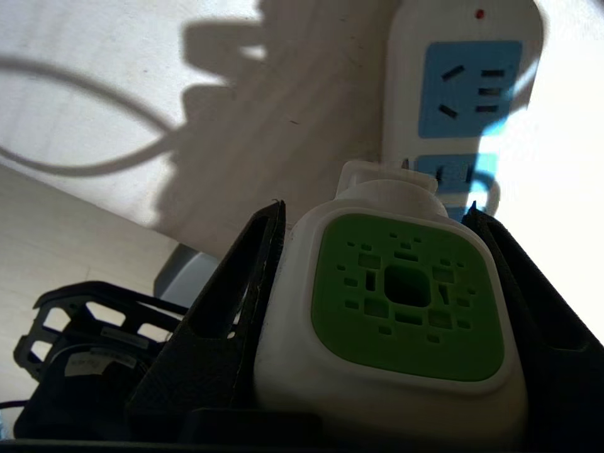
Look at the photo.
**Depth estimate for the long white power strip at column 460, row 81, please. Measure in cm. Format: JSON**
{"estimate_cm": 14.5}

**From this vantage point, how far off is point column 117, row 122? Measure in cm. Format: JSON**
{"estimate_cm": 17.9}

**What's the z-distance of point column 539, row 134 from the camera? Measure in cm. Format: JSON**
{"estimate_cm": 18.1}

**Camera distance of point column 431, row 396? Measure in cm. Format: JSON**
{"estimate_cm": 6.7}

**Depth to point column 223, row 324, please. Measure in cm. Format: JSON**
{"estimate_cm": 9.4}

